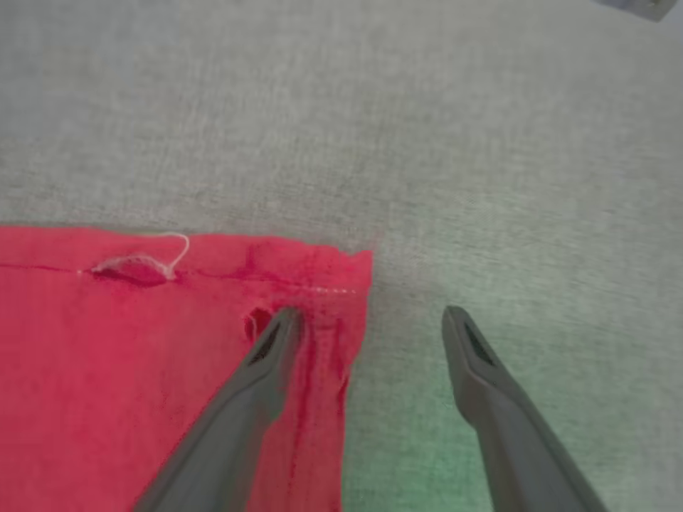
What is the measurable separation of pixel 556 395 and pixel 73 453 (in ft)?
0.54

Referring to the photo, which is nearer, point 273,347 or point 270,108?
point 273,347

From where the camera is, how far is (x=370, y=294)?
131 mm

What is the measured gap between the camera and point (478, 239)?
0.14 metres

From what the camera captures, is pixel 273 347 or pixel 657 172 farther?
pixel 657 172

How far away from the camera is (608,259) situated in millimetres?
144

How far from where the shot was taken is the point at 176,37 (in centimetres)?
15.9

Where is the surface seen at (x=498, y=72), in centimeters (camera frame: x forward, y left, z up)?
(16.7, -7.8, 9.1)

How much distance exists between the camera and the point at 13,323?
0.380 ft

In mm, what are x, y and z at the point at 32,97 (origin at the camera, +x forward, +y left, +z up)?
(145, 128, 65)

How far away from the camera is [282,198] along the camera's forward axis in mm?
139

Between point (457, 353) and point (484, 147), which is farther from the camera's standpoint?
point (484, 147)

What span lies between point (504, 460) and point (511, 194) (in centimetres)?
11.5

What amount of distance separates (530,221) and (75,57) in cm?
20.9

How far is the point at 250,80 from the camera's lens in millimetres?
154

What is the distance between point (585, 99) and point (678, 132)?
0.05 meters

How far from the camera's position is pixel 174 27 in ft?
0.53

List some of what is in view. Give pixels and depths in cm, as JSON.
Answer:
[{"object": "table", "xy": [582, 178], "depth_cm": 15.4}]
